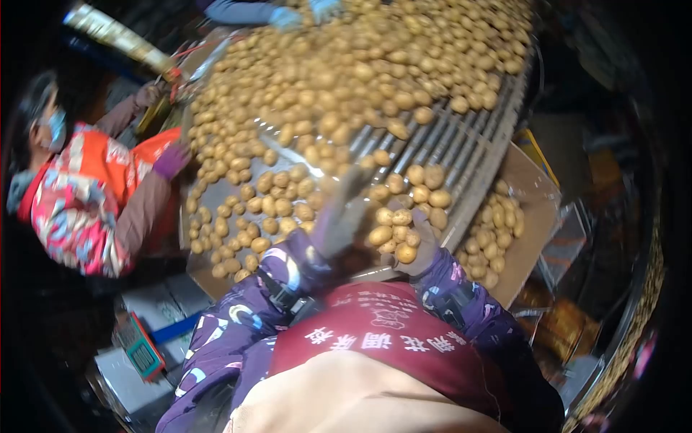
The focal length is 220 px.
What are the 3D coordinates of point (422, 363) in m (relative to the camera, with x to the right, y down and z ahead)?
(0.072, 0.125, 0.154)

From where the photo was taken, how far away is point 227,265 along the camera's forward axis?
55.6 cm

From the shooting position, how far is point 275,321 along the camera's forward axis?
0.976ft

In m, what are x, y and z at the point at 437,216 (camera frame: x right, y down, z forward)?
(0.213, -0.006, 0.459)

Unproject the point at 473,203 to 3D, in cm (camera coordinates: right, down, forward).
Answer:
(29.6, -3.5, 43.1)

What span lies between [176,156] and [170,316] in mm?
703

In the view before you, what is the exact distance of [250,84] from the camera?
1.744 ft

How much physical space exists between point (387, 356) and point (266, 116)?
597 millimetres

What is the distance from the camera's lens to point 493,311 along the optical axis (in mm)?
286

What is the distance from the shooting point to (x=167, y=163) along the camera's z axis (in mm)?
461

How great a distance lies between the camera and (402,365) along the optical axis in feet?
0.495

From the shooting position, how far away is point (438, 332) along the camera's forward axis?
0.684 feet

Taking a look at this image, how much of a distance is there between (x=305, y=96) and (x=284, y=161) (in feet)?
0.595

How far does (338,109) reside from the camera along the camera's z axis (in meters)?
0.474

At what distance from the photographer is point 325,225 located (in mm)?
317

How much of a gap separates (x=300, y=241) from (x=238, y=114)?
1.464 ft

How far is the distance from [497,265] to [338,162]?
1.814 ft
